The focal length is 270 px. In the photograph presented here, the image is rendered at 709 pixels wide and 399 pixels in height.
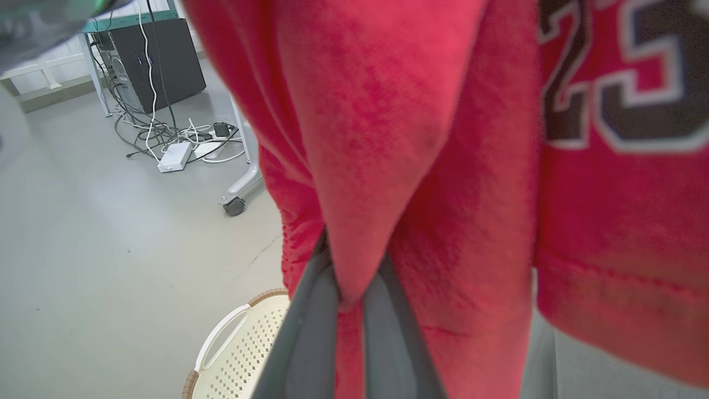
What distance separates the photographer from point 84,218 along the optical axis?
89.4 centimetres

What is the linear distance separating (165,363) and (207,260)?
268 millimetres

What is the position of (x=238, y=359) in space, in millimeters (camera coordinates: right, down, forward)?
(-196, 282, 462)

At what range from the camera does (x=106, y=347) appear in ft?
1.83

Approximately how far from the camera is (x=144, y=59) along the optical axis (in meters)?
1.43

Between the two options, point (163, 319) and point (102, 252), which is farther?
point (102, 252)

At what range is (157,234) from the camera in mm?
824

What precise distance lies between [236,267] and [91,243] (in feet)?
1.64

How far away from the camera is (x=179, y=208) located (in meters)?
0.92

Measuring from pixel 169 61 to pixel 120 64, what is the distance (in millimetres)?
319

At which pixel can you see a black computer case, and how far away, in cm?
(155, 56), 147.5 cm

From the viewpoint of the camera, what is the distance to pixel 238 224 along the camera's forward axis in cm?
84.8

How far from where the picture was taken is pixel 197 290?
666 mm

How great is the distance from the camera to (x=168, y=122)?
1.47m

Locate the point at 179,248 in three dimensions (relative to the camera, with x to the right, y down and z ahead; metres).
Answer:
(-0.498, 0.149, 0.778)

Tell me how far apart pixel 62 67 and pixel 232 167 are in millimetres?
1973

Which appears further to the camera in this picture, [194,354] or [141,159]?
[141,159]

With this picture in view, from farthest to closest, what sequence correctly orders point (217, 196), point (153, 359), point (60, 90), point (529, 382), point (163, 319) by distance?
point (60, 90) > point (217, 196) > point (163, 319) > point (153, 359) > point (529, 382)
